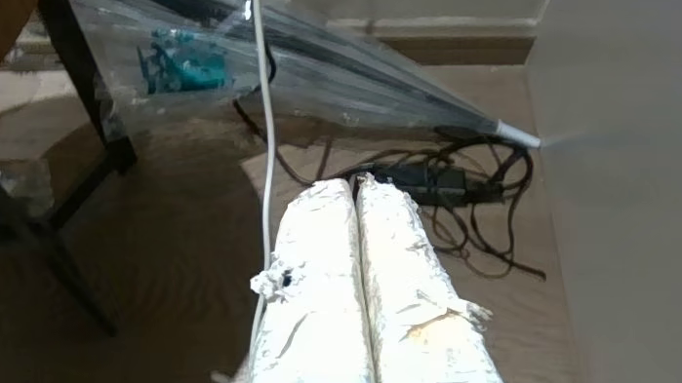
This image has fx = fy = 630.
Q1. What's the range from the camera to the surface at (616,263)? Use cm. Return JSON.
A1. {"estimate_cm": 62.8}

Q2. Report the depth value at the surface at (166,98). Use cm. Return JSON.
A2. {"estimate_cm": 68.7}

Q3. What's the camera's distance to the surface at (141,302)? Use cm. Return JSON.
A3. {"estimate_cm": 73.1}

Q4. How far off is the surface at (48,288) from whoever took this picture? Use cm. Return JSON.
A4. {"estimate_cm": 73.0}

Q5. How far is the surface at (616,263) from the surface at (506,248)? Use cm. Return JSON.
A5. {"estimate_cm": 15.4}

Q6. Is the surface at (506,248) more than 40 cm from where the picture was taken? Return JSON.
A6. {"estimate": true}

